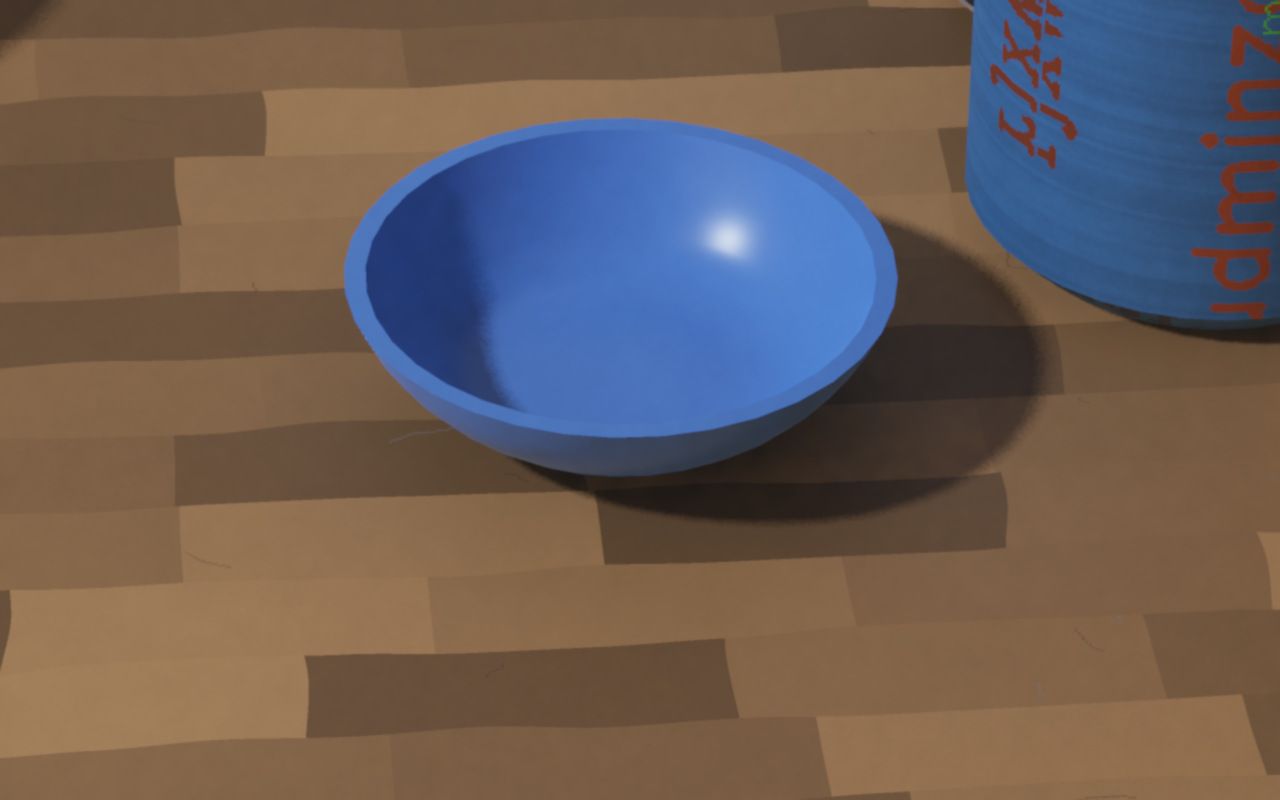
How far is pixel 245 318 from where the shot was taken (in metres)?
0.868

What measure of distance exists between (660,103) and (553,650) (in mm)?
134

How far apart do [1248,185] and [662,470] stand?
0.311 feet

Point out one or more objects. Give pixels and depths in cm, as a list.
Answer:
- bowl (620,292): 86.7 cm

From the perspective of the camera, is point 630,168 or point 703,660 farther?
point 630,168

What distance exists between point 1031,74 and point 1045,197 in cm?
1.9

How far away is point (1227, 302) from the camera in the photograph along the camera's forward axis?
0.858m

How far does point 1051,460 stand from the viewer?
842 millimetres

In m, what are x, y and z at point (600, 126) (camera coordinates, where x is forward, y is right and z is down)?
(0.872, -0.006, -0.040)

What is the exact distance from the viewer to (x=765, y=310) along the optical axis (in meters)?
0.861

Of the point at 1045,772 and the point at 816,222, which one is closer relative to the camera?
the point at 1045,772

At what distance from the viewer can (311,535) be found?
82.7 centimetres

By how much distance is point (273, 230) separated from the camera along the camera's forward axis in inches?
34.88

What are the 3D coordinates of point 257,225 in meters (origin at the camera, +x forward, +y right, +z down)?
(0.887, -0.057, -0.026)

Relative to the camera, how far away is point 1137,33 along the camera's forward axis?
83.4 cm

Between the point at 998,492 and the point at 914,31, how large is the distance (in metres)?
0.119

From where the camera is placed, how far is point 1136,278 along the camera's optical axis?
85.8cm
